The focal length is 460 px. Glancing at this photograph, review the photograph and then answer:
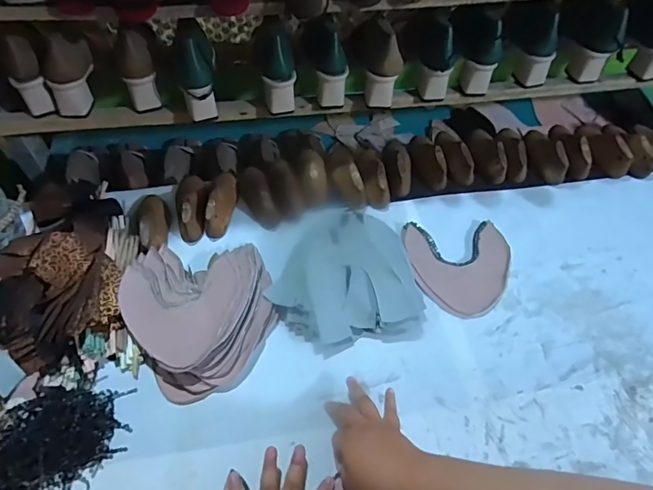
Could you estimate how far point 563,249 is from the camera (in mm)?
786

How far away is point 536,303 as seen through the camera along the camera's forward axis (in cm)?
73.6

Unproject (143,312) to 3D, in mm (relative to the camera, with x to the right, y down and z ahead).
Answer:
(-261, 96, 643)

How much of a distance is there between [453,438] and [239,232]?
1.509ft

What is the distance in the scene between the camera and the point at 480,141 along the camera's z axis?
0.894m

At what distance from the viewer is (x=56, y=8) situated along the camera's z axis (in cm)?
59.6

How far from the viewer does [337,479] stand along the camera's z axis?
56.4 cm

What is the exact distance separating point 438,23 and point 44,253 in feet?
2.373

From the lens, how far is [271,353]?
66.7cm

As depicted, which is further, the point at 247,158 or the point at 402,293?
the point at 247,158

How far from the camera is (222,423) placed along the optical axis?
61.5 centimetres

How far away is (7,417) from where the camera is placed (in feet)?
1.888

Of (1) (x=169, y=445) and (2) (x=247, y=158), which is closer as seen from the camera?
(1) (x=169, y=445)

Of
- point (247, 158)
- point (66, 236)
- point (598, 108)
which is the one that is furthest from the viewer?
point (598, 108)

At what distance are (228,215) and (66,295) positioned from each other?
28.5 cm

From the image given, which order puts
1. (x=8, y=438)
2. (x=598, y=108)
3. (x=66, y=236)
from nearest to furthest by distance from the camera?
(x=8, y=438) < (x=66, y=236) < (x=598, y=108)

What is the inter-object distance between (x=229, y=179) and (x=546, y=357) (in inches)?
23.33

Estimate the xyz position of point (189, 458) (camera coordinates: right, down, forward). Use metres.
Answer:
(-0.178, 0.277, 0.591)

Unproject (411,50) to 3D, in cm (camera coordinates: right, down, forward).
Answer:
(15.7, -36.4, 85.4)

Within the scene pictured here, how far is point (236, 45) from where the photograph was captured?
1051mm

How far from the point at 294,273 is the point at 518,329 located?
0.350m

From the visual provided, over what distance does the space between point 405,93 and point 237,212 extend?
38.2 centimetres

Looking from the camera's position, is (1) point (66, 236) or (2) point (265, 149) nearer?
(1) point (66, 236)
